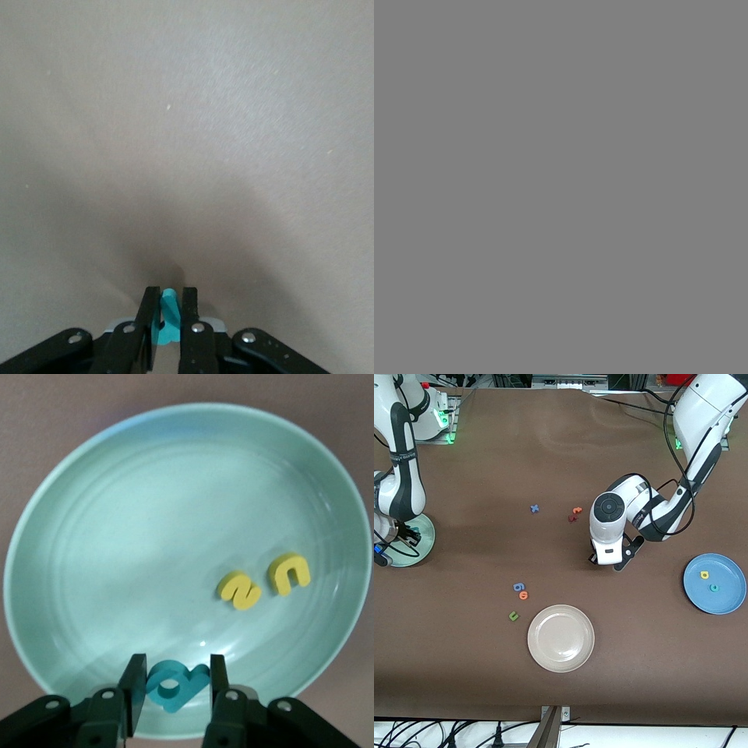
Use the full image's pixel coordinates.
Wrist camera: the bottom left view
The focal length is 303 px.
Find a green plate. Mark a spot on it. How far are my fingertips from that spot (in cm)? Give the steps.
Where the fingertips would meet: at (179, 672), depth ≈ 16.4 cm
Green plate: at (103, 529), depth ≈ 15.8 cm
Ahead = object depth − fingertip depth = 15.8 − 16.4 = -0.6 cm
Right of the fingertips ≈ -3.9 cm
Down from the fingertips ≈ -7.7 cm
Straight-line distance = √(ahead² + right² + down²) = √((-0.6)² + (-3.9)² + (-7.7)²) = 8.7 cm
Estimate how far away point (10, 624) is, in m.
0.14
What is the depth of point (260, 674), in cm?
21.4
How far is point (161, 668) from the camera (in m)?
0.15
